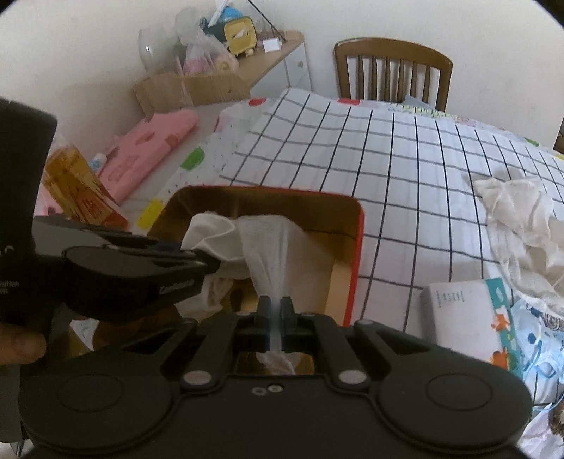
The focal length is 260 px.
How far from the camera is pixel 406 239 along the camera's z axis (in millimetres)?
238

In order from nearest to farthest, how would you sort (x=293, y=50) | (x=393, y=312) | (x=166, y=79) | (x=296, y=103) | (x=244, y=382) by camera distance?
(x=244, y=382) → (x=393, y=312) → (x=296, y=103) → (x=166, y=79) → (x=293, y=50)

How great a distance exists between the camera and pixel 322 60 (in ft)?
2.928

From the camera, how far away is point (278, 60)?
0.640 meters

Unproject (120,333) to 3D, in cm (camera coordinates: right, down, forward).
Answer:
(-12.9, 7.7, 18.1)

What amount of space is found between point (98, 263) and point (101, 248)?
0.091ft

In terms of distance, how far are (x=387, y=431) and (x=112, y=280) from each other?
0.103 meters

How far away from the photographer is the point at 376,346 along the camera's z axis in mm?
69

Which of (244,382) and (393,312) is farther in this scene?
(393,312)

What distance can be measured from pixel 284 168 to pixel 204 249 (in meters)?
0.195

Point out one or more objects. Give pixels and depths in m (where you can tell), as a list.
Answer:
- thin white gauze cloth [269,247]: 0.174 m
- tin [356,243]
- tissue pack [465,317]: 0.158 m

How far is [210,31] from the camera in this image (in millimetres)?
611

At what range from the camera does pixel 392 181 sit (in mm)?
286

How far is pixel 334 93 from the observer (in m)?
1.002

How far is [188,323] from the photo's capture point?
0.278 ft

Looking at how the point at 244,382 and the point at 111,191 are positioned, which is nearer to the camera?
the point at 244,382

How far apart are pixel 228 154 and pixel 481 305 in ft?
1.238

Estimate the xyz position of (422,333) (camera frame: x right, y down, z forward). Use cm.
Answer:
(12.0, 7.5, 18.0)
